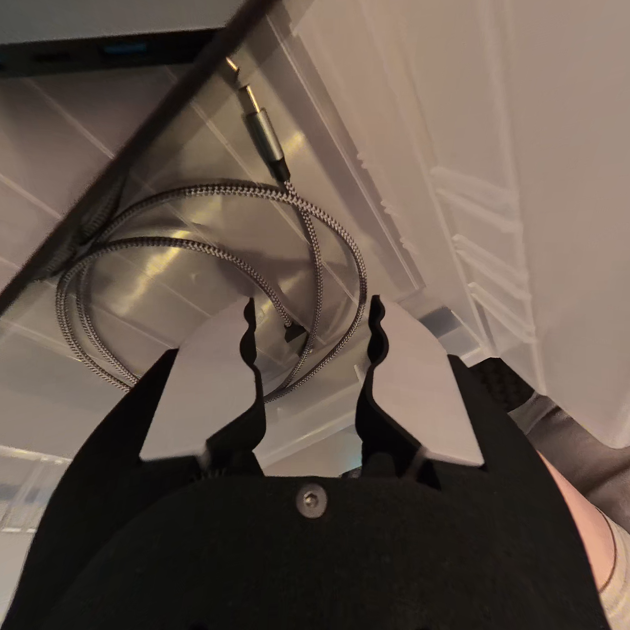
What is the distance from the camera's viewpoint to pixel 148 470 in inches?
2.25

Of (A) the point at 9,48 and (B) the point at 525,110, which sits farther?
(A) the point at 9,48

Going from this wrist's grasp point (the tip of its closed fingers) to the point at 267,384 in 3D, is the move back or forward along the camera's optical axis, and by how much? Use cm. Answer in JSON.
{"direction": "forward", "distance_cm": 5.3}

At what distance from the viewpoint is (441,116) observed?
5.3 cm

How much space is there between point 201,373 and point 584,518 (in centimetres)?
34.8

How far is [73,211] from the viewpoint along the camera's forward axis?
0.102 metres

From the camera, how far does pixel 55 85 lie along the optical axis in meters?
0.082

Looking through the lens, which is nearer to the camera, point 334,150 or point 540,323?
point 540,323

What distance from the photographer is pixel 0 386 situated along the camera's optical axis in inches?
6.03

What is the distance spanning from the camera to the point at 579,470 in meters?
0.306

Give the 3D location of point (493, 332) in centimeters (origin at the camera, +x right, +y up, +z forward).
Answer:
(7.6, -0.7, 11.3)

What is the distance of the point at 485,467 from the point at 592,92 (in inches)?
2.61

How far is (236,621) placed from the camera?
0.037 meters

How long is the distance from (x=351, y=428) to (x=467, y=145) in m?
0.261

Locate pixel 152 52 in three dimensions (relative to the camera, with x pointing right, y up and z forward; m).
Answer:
(-0.043, 0.069, 0.070)

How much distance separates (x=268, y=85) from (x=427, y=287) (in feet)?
0.416

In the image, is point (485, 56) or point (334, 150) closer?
point (485, 56)

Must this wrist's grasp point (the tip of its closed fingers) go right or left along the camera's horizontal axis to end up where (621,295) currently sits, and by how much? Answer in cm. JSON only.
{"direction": "right", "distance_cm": 5.3}

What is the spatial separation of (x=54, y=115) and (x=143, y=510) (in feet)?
0.393

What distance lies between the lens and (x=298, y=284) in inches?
5.74

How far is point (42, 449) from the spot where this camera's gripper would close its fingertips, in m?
0.174

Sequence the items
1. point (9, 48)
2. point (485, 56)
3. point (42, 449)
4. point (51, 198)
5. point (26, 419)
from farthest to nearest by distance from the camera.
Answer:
point (26, 419) > point (42, 449) > point (51, 198) > point (9, 48) > point (485, 56)

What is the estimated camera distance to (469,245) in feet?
0.259

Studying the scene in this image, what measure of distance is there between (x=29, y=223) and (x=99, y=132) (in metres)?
0.049

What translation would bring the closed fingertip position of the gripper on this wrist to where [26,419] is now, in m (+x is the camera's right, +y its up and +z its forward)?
(-0.192, -0.079, 0.033)

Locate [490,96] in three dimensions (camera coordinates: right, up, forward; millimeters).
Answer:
(27, 34, 41)

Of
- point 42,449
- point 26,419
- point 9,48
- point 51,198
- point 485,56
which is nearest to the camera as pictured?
point 485,56
